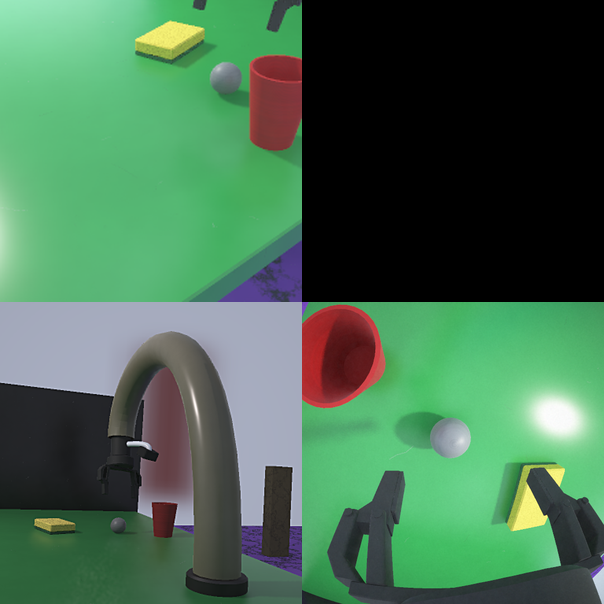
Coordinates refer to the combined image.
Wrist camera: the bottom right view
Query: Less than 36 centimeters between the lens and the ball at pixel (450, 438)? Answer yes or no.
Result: yes
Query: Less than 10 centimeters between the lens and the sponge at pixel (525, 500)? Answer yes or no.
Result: no
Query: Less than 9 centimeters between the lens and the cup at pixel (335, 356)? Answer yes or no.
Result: no
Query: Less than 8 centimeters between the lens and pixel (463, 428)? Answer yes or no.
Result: no
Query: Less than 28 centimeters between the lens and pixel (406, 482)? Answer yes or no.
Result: yes
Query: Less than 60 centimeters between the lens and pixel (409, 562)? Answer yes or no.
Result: yes
